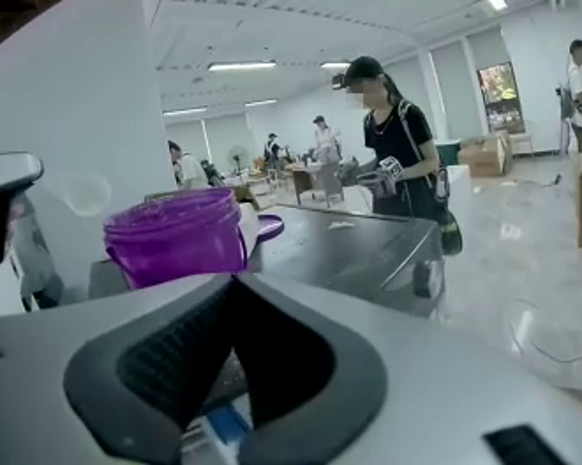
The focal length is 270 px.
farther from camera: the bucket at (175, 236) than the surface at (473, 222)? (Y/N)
N
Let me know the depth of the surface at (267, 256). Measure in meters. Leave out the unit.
0.540
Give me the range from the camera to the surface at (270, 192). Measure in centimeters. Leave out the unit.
469.0
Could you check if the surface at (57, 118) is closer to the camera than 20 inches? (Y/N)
N
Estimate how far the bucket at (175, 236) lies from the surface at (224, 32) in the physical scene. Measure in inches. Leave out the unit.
138.1
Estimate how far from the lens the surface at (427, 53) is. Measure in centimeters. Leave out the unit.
409.3
